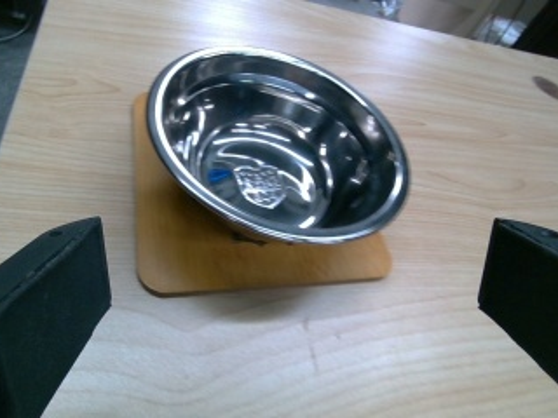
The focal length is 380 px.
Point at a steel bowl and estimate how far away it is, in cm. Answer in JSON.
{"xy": [279, 147], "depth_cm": 24.4}
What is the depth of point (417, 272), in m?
0.23
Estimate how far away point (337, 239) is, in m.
0.16
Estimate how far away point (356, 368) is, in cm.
17.9
